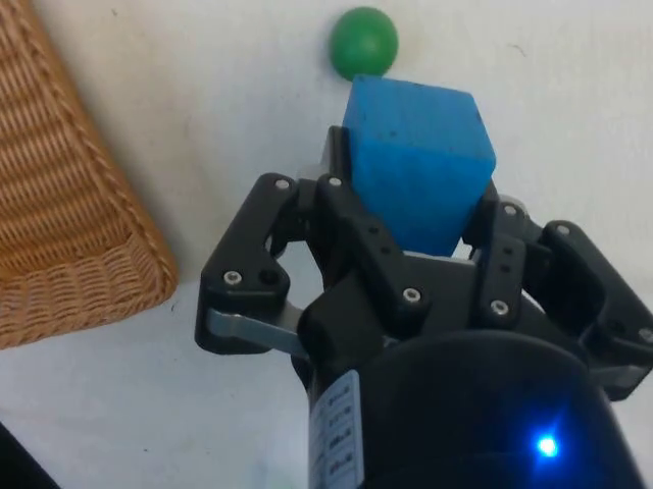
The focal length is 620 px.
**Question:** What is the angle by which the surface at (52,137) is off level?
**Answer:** 2°

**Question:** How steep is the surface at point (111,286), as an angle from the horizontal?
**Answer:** 66°

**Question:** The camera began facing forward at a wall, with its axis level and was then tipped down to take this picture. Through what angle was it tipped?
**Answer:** 54°

